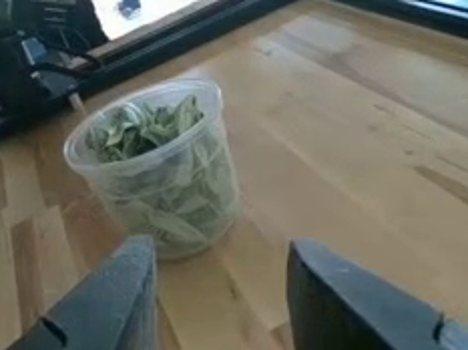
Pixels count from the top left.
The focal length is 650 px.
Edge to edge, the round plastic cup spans 82 mm.
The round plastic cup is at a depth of 383 mm.
